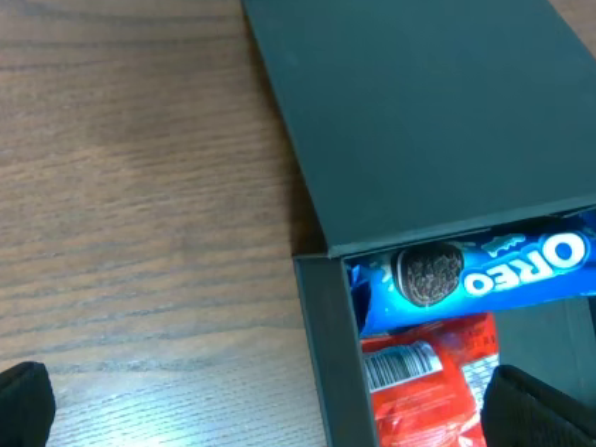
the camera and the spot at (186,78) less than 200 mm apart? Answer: no
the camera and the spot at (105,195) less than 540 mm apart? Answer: yes
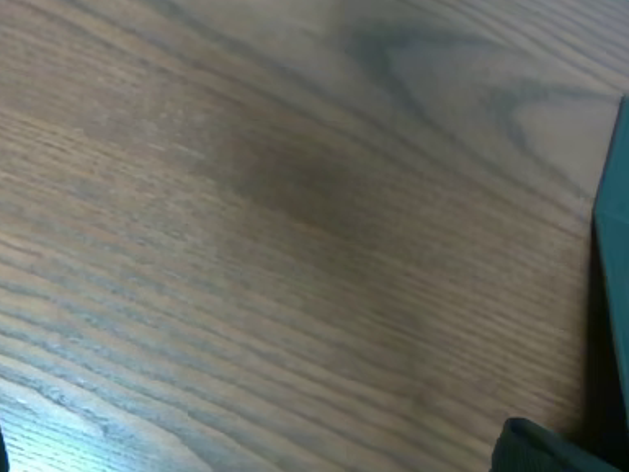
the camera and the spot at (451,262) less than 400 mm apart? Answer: yes
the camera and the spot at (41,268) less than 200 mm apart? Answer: no
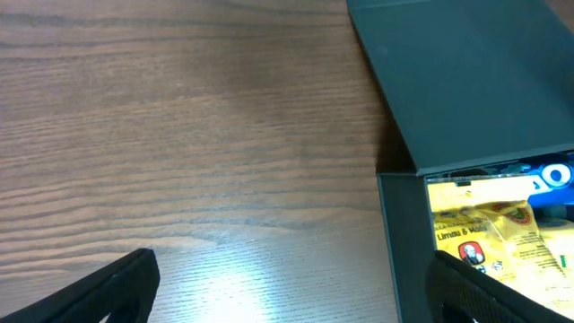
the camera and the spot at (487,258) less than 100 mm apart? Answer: no
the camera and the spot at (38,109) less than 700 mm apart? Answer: yes
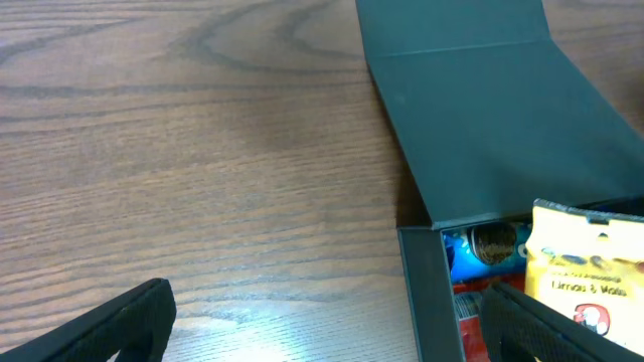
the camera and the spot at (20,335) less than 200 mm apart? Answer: no
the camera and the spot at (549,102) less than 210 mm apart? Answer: no
